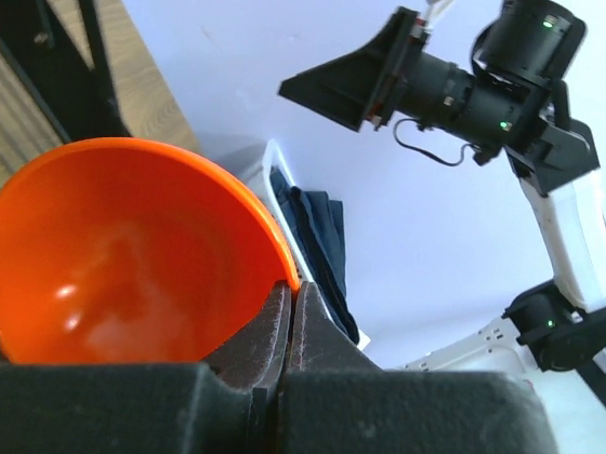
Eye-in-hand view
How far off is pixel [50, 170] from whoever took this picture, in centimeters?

~13.1 cm

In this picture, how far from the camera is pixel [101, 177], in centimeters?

~14.0 cm

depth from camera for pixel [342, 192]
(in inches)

~31.0 in

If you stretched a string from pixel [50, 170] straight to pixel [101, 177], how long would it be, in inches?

~0.6 in

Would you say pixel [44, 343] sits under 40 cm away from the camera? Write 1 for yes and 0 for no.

1

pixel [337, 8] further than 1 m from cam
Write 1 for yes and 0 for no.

0

